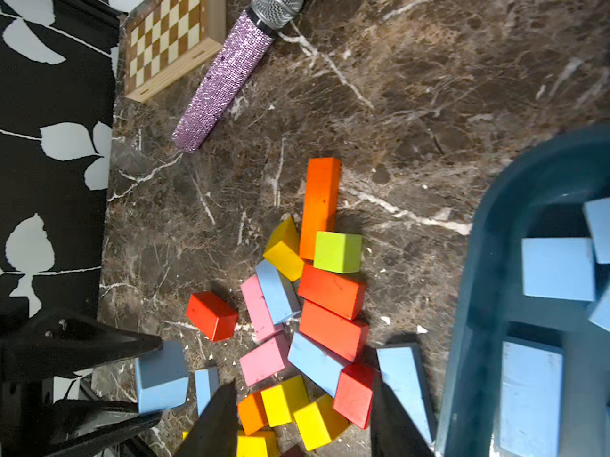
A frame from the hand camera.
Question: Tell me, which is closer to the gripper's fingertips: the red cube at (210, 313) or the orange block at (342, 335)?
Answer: the orange block

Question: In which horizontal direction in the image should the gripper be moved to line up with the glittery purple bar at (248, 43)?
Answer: left

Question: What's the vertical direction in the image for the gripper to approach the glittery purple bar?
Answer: up

